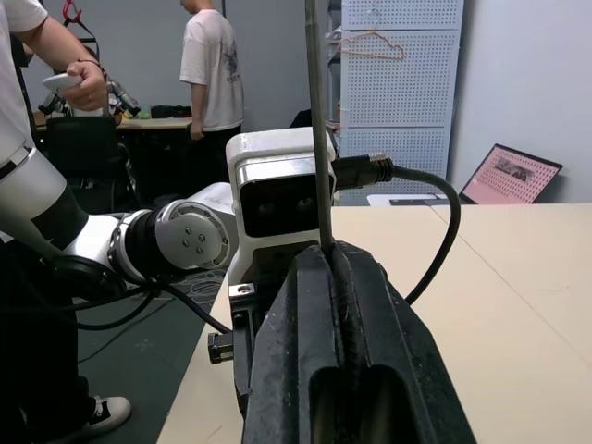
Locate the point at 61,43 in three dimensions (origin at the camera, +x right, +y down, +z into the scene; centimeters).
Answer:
(-50.0, -39.4, 78.6)

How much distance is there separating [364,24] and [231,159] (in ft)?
4.04

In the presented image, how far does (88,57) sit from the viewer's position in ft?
2.62

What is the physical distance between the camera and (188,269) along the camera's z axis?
1.029 ft

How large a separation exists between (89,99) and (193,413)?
68.2 cm

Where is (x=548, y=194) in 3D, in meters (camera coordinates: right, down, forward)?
(0.643, -0.073, 0.895)

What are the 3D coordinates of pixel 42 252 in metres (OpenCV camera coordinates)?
(-0.218, 0.025, 0.317)

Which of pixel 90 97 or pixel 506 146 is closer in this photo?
pixel 90 97

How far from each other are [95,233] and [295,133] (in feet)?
0.81

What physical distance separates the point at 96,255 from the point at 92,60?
653 mm

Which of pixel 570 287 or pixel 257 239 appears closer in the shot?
pixel 257 239

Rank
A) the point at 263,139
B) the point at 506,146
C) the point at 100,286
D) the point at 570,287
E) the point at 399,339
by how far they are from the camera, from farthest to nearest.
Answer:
1. the point at 506,146
2. the point at 570,287
3. the point at 100,286
4. the point at 263,139
5. the point at 399,339

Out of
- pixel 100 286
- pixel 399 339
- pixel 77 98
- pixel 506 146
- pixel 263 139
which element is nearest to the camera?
pixel 399 339

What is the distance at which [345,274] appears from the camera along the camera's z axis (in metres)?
0.08

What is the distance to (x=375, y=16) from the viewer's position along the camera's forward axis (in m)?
1.17

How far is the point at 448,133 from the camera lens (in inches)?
51.55

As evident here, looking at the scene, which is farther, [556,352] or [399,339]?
[556,352]

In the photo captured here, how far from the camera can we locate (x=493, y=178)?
1007 mm

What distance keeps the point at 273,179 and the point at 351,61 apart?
1.22m

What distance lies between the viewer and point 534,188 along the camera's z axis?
0.89 meters

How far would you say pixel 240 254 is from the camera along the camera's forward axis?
0.19m

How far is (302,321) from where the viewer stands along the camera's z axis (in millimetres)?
65

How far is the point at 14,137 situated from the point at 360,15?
1176 mm
